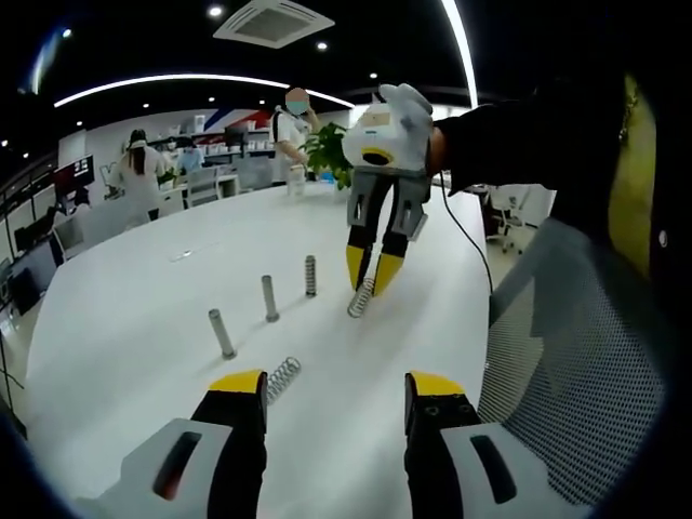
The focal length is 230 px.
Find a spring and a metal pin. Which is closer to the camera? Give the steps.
Spring: pixel (359, 303), depth ≈ 22.7 cm
Metal pin: pixel (214, 316), depth ≈ 18.4 cm
Compare the depths: 18.4 < 22.7
Closer: metal pin
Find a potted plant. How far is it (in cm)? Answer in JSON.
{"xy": [322, 145], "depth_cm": 79.7}
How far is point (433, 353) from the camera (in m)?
0.226
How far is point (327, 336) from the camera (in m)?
0.251
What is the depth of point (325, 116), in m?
5.063
